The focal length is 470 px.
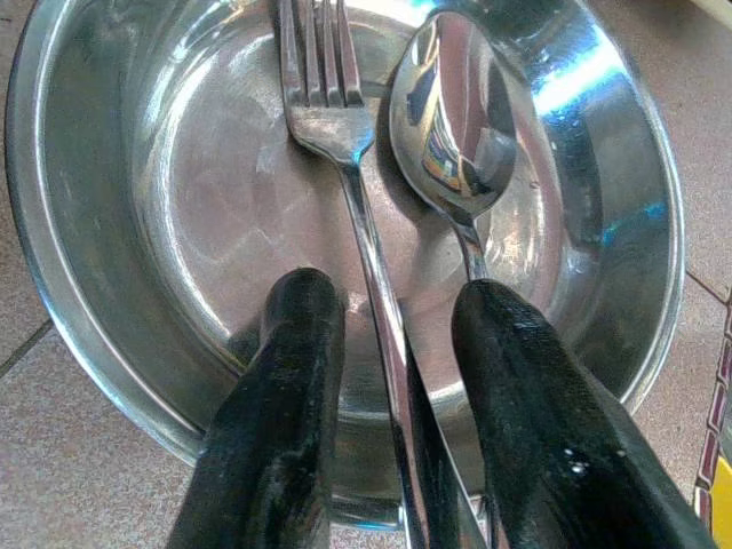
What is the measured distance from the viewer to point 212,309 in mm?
111

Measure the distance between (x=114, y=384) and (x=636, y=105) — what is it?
16.8 centimetres

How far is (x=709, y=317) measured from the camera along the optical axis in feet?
0.611

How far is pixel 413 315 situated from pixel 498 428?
0.063m

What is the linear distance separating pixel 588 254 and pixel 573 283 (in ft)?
0.039

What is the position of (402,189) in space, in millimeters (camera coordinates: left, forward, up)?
(-11, 138, 26)

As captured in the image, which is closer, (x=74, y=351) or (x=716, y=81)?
(x=74, y=351)

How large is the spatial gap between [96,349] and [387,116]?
0.100 meters

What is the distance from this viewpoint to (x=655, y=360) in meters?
0.129

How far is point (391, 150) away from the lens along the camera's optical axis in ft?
0.451

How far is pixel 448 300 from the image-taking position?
0.446 ft

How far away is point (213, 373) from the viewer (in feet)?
0.334

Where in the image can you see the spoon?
(452, 125)

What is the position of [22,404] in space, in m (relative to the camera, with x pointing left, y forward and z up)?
(0.071, 0.095, -0.027)

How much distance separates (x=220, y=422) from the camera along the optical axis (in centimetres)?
6.1

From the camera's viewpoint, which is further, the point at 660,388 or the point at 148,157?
the point at 660,388

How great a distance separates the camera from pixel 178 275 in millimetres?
108

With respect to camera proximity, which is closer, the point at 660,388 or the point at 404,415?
the point at 404,415
